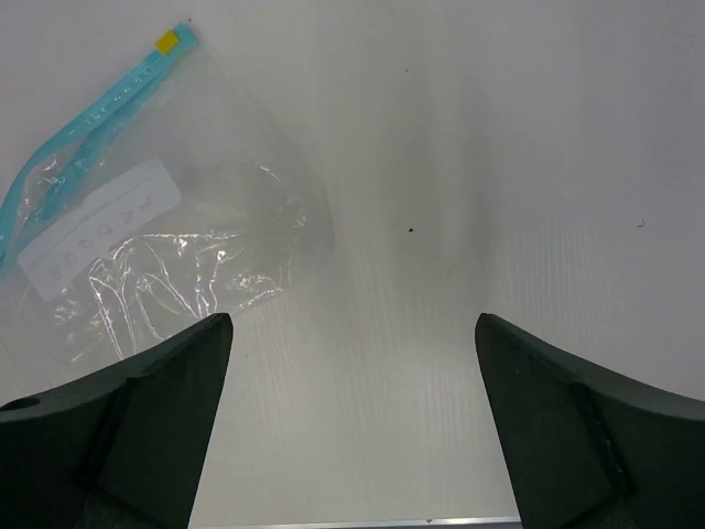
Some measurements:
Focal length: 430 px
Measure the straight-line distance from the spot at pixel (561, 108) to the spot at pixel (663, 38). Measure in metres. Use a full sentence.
A string stretched from the spot at pixel (561, 108) to the spot at pixel (663, 38) would measure 0.067 m.

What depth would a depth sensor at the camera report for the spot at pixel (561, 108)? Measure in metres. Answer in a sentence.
The distance between the camera and the spot at pixel (561, 108) comes out to 0.259 m.

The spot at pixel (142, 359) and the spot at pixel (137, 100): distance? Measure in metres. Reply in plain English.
Straight-line distance, the spot at pixel (142, 359) to the spot at pixel (137, 100): 0.249 m.

